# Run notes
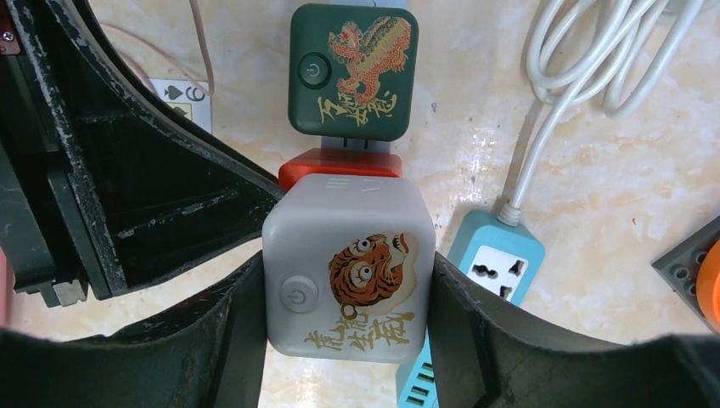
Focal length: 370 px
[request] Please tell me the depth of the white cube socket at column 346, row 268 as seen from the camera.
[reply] 117 millimeters
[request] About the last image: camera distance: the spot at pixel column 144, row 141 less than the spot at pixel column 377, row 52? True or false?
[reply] True
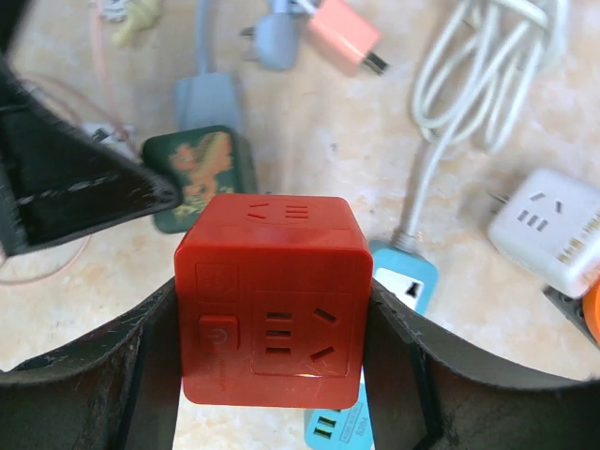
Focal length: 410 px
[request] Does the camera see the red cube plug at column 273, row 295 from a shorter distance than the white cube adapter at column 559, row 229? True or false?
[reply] True
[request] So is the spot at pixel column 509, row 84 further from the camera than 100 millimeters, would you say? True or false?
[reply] True
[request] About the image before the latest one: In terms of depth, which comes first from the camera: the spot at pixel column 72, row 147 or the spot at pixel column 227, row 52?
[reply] The spot at pixel column 72, row 147
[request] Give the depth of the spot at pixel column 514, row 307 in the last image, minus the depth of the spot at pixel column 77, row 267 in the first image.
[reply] 193 millimeters
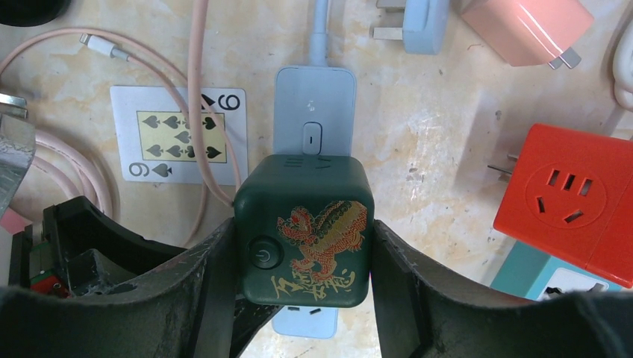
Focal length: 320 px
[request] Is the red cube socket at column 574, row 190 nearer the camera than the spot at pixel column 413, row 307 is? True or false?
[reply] False
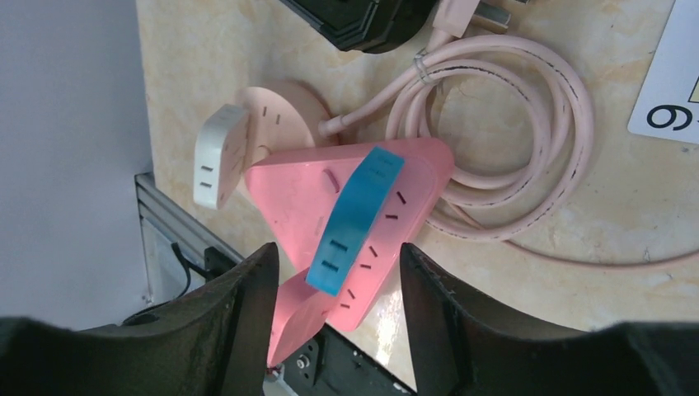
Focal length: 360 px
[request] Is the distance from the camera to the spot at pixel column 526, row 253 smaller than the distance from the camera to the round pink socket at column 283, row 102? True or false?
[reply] True
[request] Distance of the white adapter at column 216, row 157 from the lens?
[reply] 217 millimeters
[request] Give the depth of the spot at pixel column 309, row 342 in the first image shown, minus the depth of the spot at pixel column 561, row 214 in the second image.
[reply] -121 millimeters
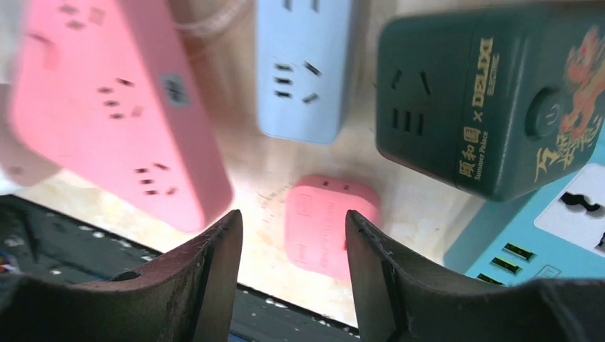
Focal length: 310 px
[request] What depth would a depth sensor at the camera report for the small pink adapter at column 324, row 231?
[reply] 190 millimeters
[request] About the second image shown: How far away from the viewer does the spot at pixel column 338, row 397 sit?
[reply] 131 millimeters
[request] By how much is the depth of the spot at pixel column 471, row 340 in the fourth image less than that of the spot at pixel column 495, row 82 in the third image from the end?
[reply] 121 millimeters
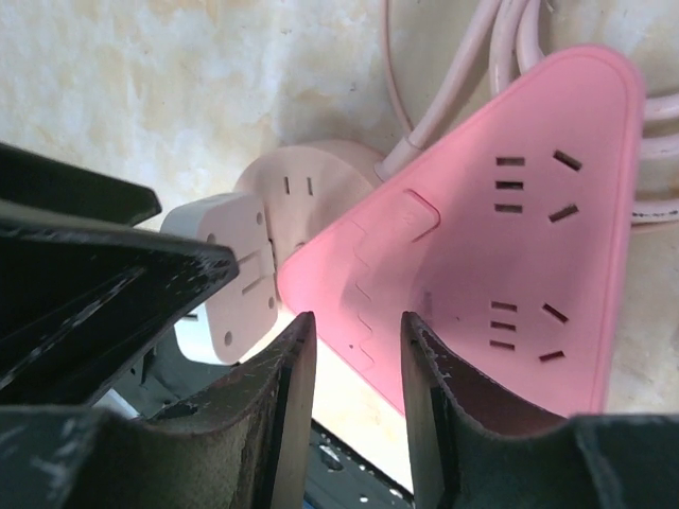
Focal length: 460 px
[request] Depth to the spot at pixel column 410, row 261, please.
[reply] 143 millimeters
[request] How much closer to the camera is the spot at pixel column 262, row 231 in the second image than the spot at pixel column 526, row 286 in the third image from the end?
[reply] 78 millimeters
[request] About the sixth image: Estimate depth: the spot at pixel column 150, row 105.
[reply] 281 millimeters
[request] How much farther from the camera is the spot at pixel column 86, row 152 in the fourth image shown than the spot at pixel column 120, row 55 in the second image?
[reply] 178 millimeters
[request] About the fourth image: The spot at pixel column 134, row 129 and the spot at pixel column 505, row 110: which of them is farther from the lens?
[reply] The spot at pixel column 134, row 129
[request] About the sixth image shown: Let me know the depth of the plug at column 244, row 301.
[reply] 194 millimeters
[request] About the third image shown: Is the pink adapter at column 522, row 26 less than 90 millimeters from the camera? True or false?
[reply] False
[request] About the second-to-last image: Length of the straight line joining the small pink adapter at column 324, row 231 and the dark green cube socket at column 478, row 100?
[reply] 123 millimeters
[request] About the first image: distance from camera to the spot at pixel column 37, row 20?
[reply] 95 millimeters
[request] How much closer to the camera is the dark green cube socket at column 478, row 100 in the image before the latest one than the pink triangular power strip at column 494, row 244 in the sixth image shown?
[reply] 39 millimeters
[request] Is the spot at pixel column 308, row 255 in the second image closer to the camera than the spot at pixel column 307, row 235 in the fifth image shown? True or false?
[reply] True
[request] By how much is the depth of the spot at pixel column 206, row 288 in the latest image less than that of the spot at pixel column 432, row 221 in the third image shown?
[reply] 52 millimeters
